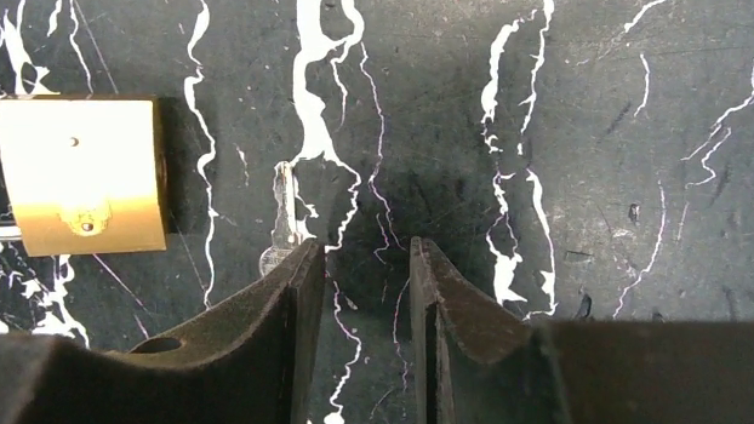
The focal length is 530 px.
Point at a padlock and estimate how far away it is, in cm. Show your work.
Position in the image: (84, 190)
Edges: (41, 96), (41, 255)
Size in pixels = 255 - 96 = 159 px
Actual size ≈ 4.7 cm
Distance from the camera = focal length * actual size / size in pixels = 530 * 4.7 / 159 = 15.7 cm
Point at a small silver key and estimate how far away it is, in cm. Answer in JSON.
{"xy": [281, 210], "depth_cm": 16.5}
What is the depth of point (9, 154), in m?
0.14
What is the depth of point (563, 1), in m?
0.14
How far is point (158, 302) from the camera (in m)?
0.18
